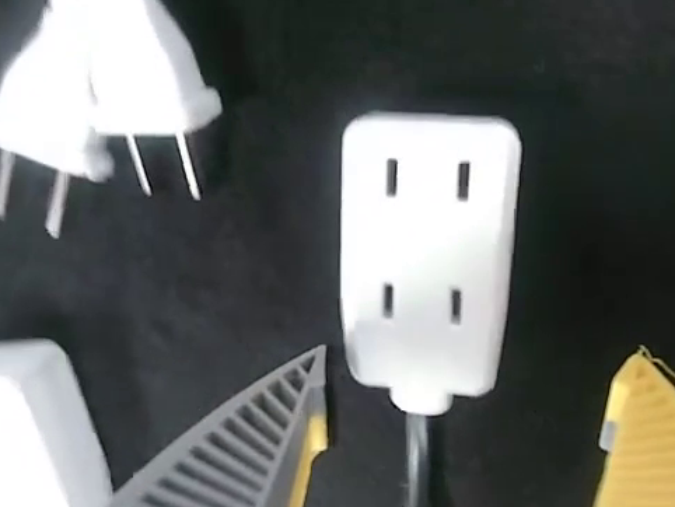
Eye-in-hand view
Between pixel [643, 195] and pixel [122, 248], the one that lies farther from the camera is pixel [122, 248].
From the viewpoint of this photo, pixel [65, 413] is 15 cm away.
Comparing pixel [308, 285] with pixel [566, 72], the object at greater depth is pixel [308, 285].
The distance between the lens and pixel [429, 350] is 12 cm.
The z-distance from the camera to pixel [380, 334] is 12 cm.
From pixel [308, 285] to pixel [122, 248] it is 4 cm.
